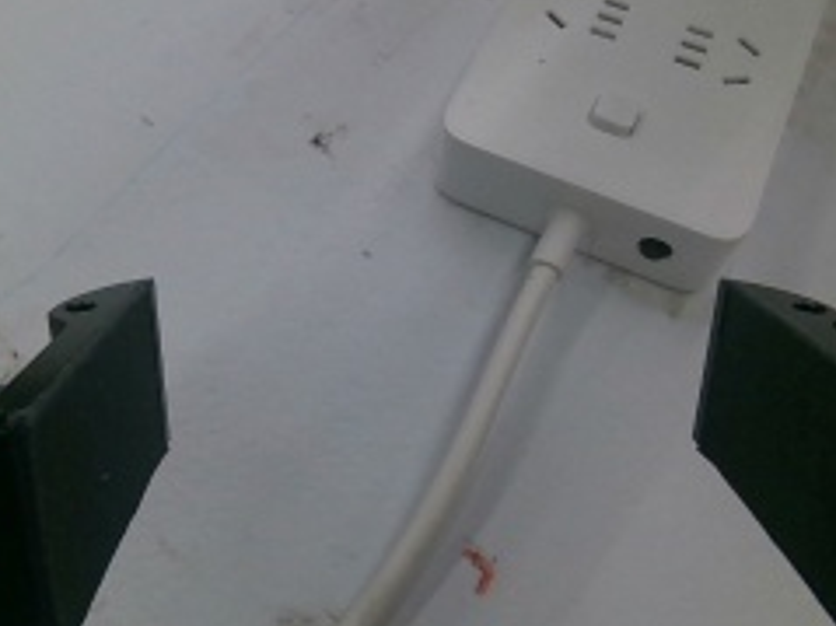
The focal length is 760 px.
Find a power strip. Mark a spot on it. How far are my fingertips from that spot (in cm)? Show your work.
Where the fingertips would meet: pixel (428, 368), depth ≈ 11.4 cm
Power strip: pixel (624, 99), depth ≈ 20.7 cm
Forward = object depth − fingertip depth = 20.7 − 11.4 = 9.3 cm
Right of the fingertips ≈ 6.2 cm
Down from the fingertips ≈ -6.7 cm
Total distance = √(forward² + right² + down²) = √(9.3² + 6.2² + (-6.7)²) = 13.0 cm
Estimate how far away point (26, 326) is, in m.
0.220
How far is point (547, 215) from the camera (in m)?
0.216
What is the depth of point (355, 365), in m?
0.213
